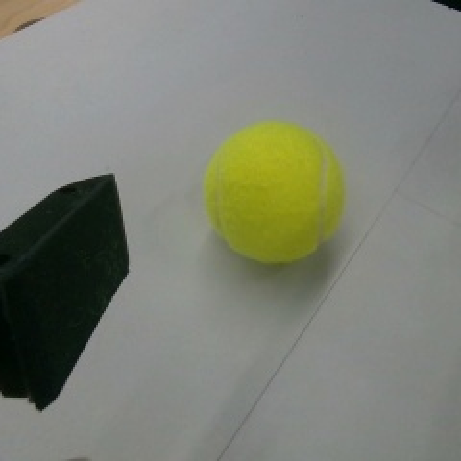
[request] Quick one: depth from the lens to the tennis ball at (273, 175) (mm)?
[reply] Close to 168 millimeters.
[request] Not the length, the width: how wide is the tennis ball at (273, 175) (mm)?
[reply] 62 millimeters
